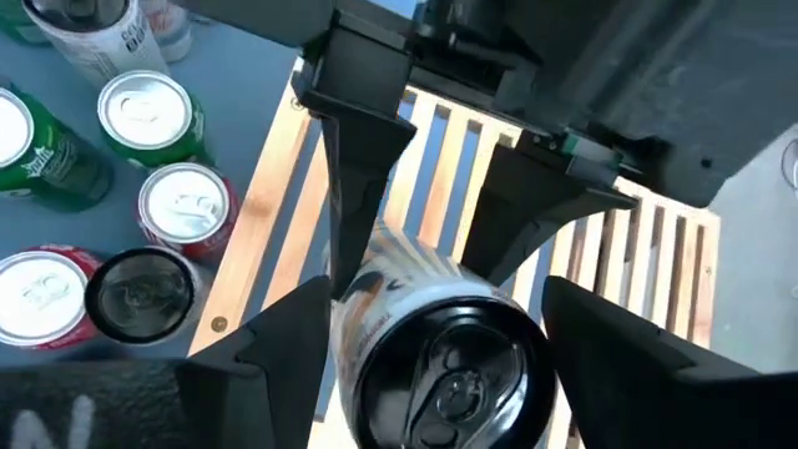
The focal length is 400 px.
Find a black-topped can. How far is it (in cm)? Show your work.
Position in the image: (147, 287)
Edges: (122, 342), (169, 249)
Apparent size = √((169 - 122)² + (342 - 249)²) = 104 px
True size ≈ 5.6 cm
Distance from the camera = focal length · true size / apparent size = 400 · 5.6 / 104 = 21.5 cm
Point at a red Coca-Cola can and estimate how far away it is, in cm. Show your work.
Position in the image: (45, 273)
Edges: (50, 245), (50, 348)
Apparent size = 348 - 245 = 103 px
True size ≈ 6.1 cm
Distance from the camera = focal length · true size / apparent size = 400 · 6.1 / 103 = 23.7 cm
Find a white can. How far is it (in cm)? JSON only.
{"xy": [115, 50], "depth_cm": 25.0}
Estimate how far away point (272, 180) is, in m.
0.241
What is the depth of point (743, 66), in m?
0.073
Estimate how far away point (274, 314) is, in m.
0.078
